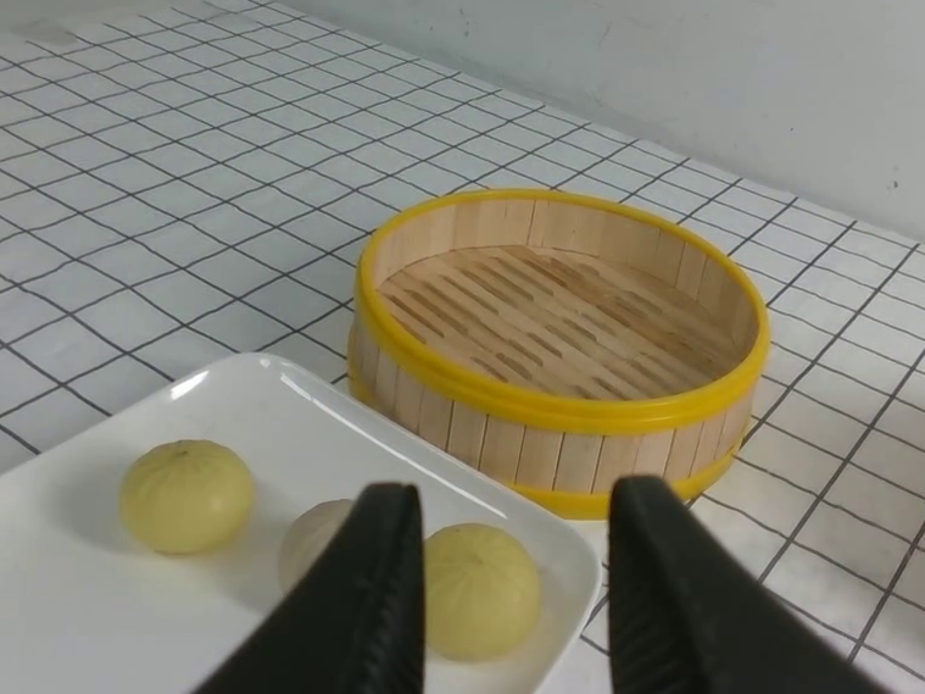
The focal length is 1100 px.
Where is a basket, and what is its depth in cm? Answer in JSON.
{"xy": [563, 338], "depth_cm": 61.2}
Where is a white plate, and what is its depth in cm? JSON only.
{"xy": [5, 598], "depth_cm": 44.7}
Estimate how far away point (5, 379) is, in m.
0.580
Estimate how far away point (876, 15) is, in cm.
80.5
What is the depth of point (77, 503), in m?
0.495
